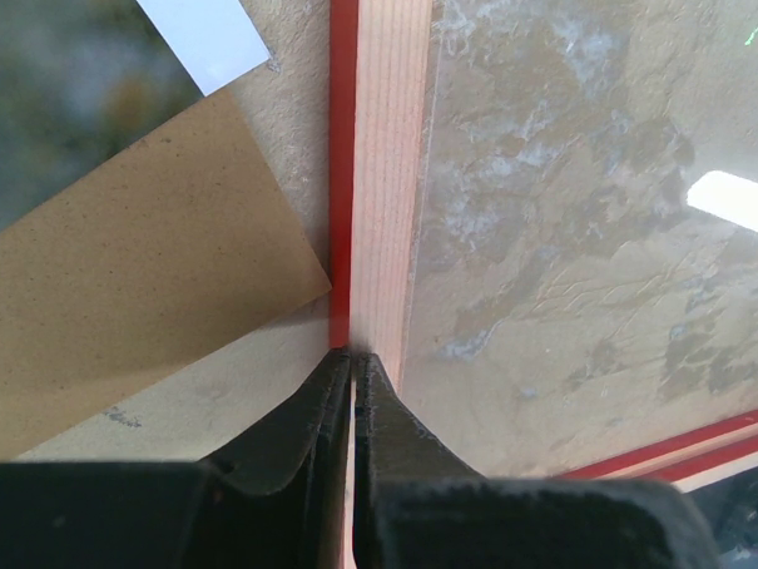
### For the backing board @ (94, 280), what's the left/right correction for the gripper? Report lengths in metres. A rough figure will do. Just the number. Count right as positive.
-0.06

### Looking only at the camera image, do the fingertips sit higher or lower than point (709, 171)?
lower

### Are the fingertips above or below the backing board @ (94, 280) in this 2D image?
below

